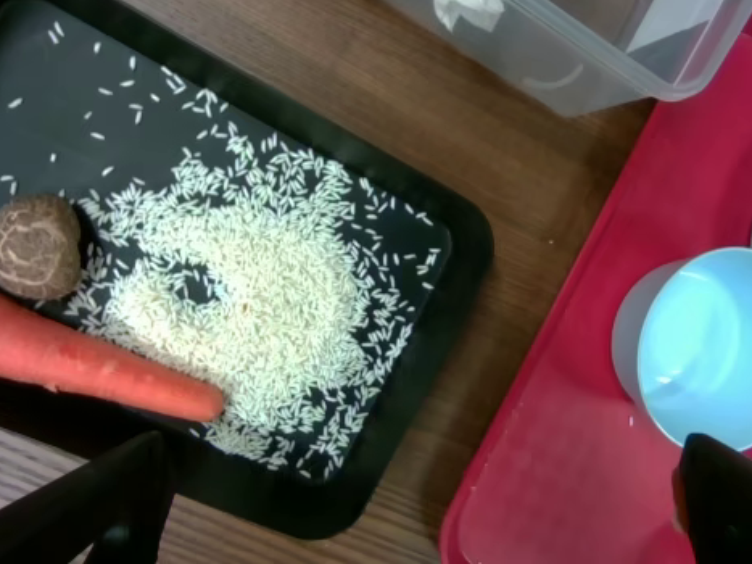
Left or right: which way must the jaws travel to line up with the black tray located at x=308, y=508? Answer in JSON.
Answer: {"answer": "left"}
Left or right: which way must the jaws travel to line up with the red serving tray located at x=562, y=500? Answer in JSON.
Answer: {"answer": "right"}
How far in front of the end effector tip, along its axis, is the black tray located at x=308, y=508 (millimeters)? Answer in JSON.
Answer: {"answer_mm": 129}
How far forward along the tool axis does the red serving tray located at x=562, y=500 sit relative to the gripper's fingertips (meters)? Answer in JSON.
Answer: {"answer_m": 0.163}
